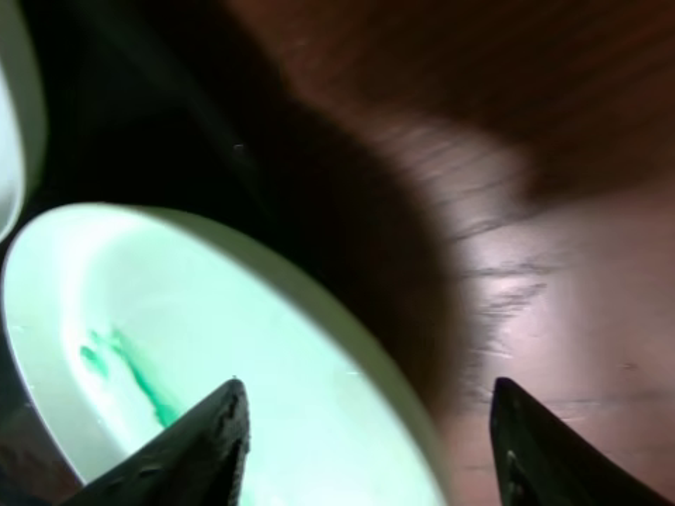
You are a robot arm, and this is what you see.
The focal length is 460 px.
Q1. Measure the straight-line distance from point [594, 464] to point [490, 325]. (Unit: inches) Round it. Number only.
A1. 3

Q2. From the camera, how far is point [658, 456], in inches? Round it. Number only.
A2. 5

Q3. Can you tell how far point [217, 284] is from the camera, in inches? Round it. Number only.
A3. 6

